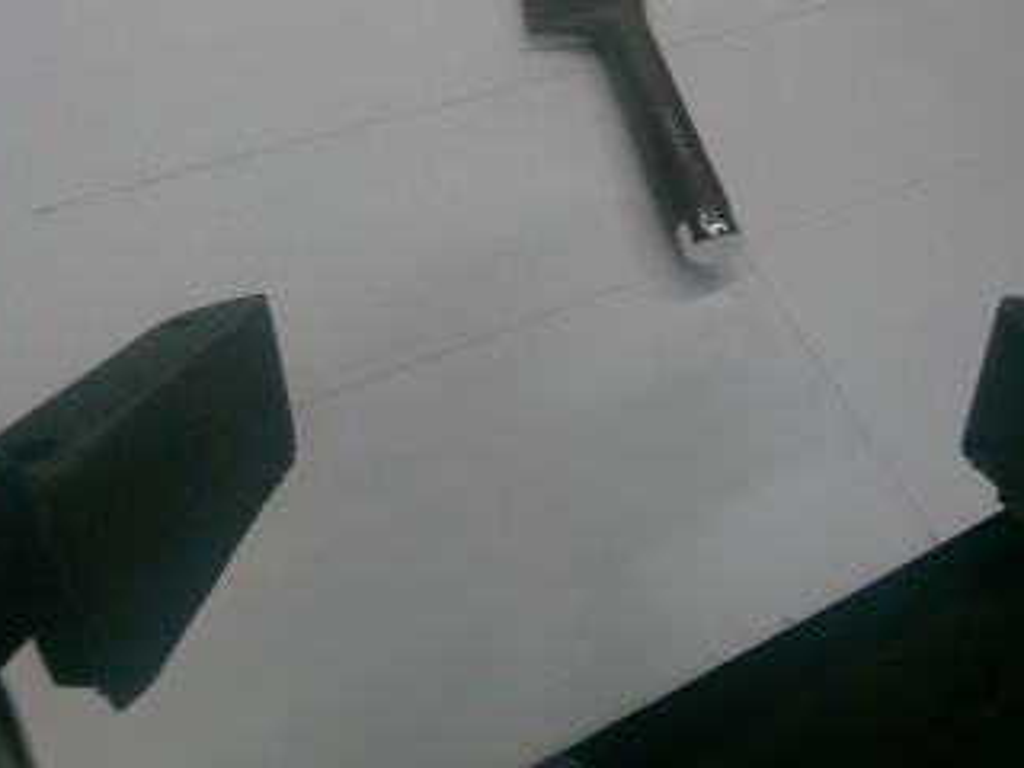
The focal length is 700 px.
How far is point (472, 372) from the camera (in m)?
0.198
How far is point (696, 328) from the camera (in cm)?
21.2
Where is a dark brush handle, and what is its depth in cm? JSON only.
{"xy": [625, 43], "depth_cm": 24.9}
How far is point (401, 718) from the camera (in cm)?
15.7
